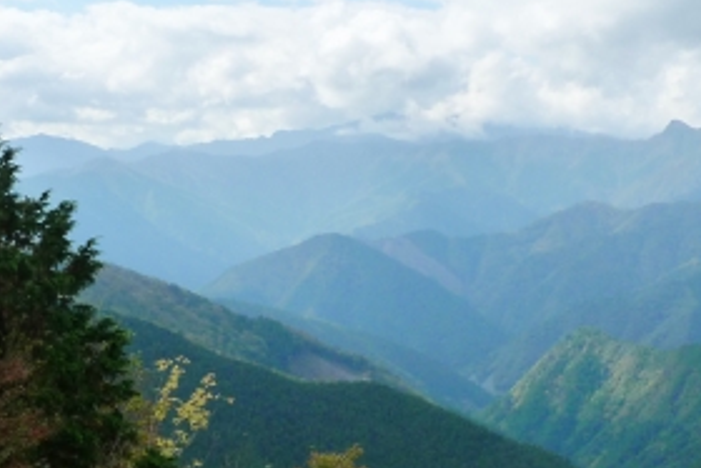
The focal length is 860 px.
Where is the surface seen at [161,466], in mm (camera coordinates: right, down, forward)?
(-5023, 6193, 22156)

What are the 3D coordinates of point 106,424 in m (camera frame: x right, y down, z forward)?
(-6.48, 5.06, 22.10)

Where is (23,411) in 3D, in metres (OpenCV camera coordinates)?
(-7.40, 4.03, 18.75)

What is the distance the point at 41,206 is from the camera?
75.4 feet

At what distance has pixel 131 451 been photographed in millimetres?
23409

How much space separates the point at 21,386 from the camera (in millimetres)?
19036

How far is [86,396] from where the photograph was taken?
21482 mm

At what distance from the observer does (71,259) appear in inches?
943

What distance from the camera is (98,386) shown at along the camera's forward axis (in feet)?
73.0

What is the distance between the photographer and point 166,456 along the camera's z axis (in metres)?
22.8

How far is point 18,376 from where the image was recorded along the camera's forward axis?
1779cm

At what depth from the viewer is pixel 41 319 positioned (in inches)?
867
